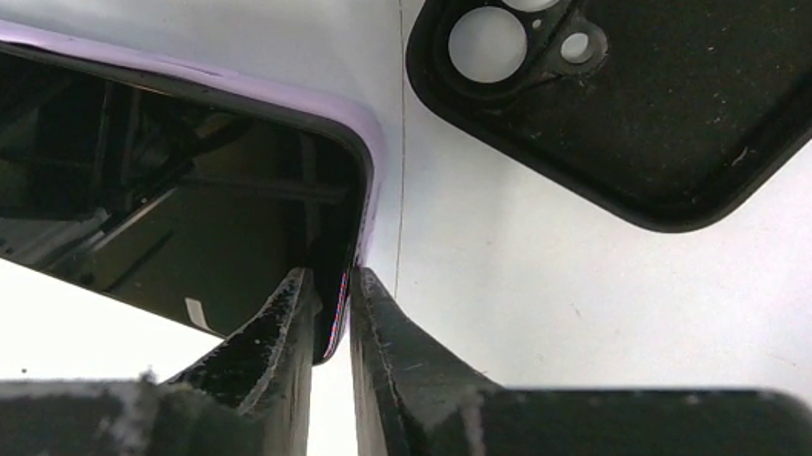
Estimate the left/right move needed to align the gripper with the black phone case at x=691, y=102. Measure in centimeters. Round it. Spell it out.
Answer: Eight centimetres to the right
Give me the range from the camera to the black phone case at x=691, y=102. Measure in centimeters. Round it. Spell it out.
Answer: Twelve centimetres
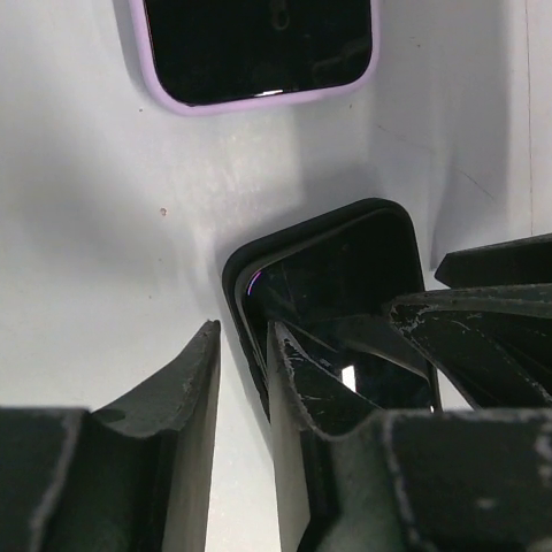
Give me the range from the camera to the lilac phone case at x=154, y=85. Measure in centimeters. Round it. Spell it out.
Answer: Thirteen centimetres
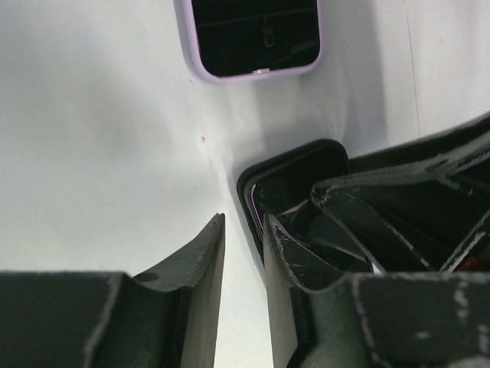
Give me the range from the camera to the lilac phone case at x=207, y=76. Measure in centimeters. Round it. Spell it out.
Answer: Sixteen centimetres
